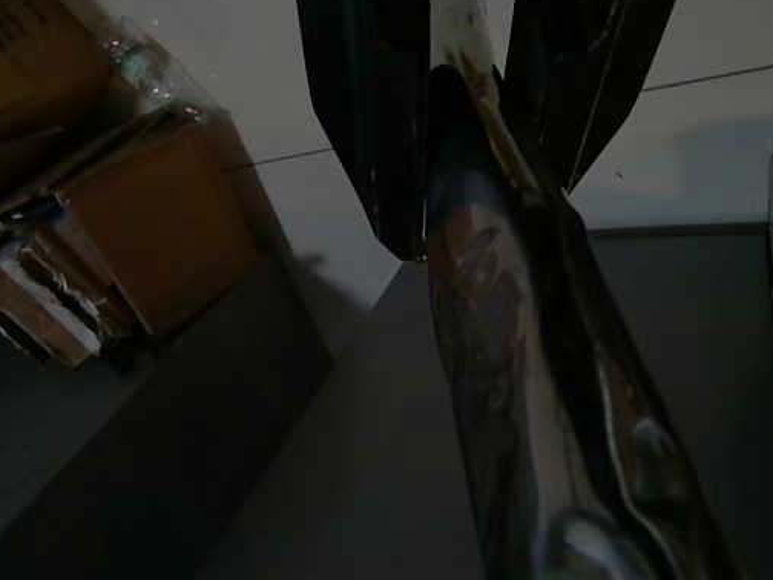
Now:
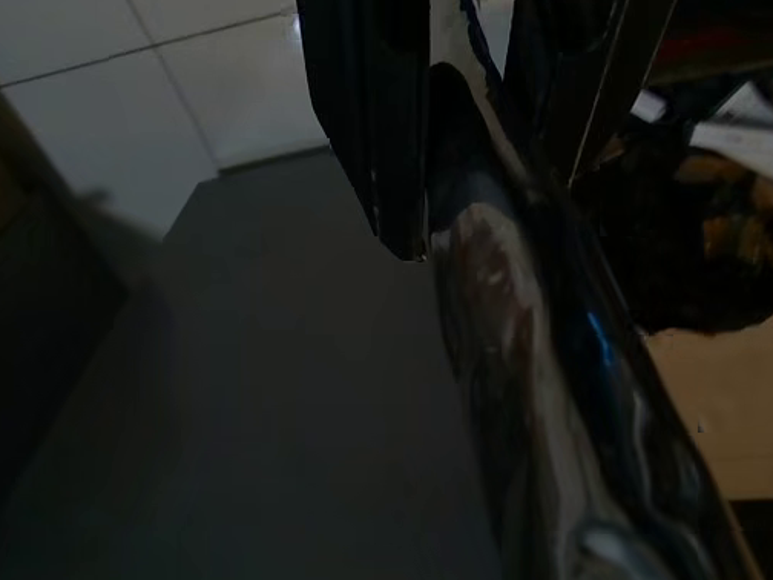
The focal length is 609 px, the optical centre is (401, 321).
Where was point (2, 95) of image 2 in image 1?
[255, 171]
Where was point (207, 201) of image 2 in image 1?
[413, 279]
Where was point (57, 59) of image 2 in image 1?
[304, 145]
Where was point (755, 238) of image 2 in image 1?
out of view
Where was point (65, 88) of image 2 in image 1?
[305, 168]
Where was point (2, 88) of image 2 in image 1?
[255, 165]
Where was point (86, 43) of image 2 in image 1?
hidden
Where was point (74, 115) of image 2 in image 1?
[308, 191]
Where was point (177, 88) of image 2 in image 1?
hidden
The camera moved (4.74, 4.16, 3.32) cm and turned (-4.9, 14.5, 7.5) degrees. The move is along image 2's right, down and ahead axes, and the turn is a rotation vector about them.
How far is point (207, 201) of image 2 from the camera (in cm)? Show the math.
Match in image 1: (413, 279)
Lens distortion: small
Without the rotation = (413, 279) rotated by (4.9, -14.5, -7.5) degrees = (247, 233)
Parallax in x = 247 - 207 = 40 px
Pixels from centre = 247 - 401 = -154 px
Depth = (focal length * move right - pixels from centre * move ahead) / parallax = (609 * 4.74 - (-154) * 3.32) / 40 = (2886.66 - (-511.28)) / 40 = 3397.94 / 40 = 84.9 cm
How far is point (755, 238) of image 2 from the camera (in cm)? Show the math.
Match in image 1: out of view, so can't triangulate
Depth by eye: about 66.7 cm
